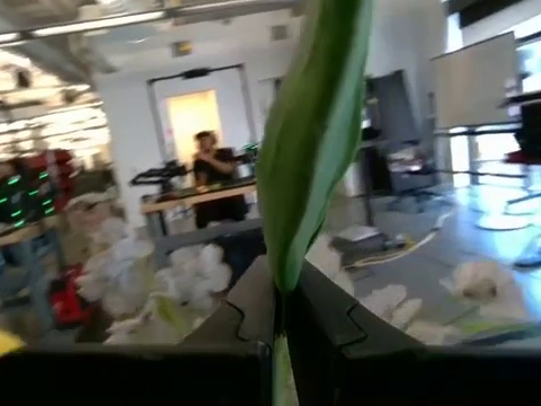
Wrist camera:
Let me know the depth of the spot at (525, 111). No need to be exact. 2.2 metres
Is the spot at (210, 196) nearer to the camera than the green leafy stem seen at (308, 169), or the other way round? the green leafy stem seen at (308, 169)
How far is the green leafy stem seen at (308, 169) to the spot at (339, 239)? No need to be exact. 3.7 metres
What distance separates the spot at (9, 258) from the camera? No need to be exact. 2.6 metres
